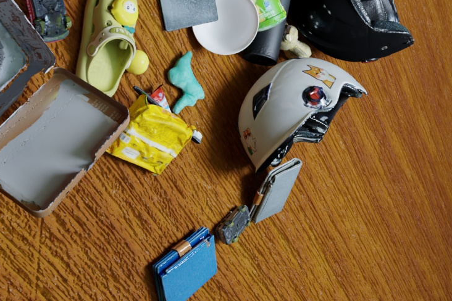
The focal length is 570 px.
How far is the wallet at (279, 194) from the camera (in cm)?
113.8
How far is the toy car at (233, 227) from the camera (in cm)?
108.9
